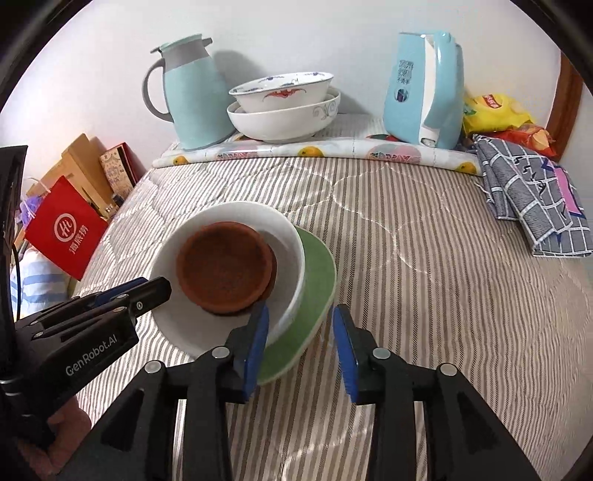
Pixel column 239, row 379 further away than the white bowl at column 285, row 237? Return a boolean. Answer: False
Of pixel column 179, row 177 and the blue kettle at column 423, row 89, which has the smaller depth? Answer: blue kettle at column 423, row 89
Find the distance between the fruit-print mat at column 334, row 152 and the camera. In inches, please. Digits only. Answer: 12.1
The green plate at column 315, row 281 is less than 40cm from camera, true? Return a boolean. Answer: True
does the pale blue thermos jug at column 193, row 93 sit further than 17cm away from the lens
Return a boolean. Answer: True
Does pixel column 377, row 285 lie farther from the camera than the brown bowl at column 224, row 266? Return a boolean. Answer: True
